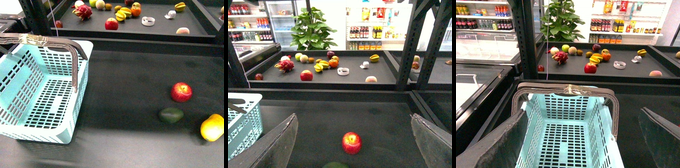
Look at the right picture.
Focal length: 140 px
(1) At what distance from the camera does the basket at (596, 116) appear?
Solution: 21.4 inches.
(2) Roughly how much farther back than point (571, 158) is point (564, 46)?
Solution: The gap is 37.4 inches.
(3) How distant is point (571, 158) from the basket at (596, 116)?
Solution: Approximately 7.3 inches.
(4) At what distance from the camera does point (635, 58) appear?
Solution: Approximately 53.4 inches.
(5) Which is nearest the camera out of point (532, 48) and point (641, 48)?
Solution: It looks like point (532, 48) is nearer.
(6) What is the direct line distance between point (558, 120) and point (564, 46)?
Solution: Looks like 38.9 inches.
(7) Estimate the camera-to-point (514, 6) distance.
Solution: Maybe 25.6 inches.
